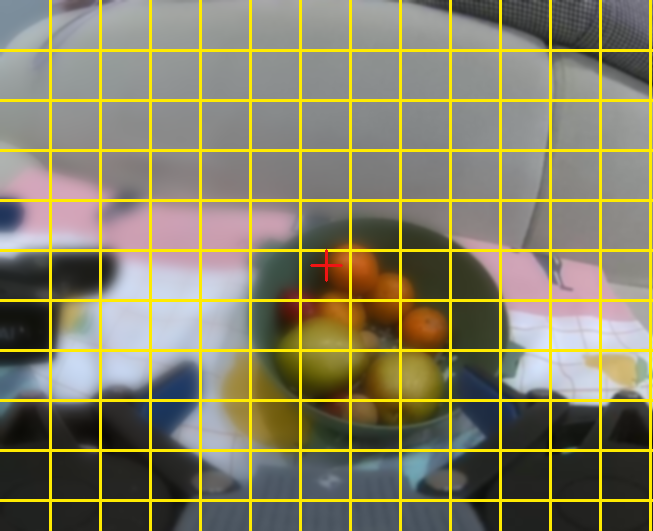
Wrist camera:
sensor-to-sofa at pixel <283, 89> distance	45.2 centimetres
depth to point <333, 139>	46.6 centimetres
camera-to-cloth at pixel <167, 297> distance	37.2 centimetres
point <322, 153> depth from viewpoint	47.4 centimetres
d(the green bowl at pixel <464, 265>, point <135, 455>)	30.3 centimetres
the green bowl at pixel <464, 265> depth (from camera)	32.3 centimetres
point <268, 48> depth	43.9 centimetres
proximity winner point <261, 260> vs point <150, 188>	point <261, 260>
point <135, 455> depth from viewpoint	6.4 centimetres
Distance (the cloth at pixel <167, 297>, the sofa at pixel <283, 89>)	27.9 centimetres
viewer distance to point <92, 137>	50.2 centimetres
